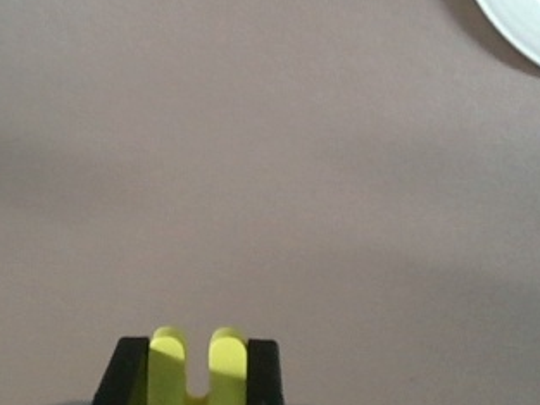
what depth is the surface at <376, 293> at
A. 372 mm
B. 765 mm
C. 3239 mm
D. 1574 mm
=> A
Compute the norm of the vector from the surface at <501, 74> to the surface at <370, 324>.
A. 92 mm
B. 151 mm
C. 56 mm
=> B
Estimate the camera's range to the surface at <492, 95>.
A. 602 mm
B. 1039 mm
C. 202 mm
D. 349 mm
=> D
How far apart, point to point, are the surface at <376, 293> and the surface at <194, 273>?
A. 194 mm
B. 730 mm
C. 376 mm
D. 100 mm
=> D
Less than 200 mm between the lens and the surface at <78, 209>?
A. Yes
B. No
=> B
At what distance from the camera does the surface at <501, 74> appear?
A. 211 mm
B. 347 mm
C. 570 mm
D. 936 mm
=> B
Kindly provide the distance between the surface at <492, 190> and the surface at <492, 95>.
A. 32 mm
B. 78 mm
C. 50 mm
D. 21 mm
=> C
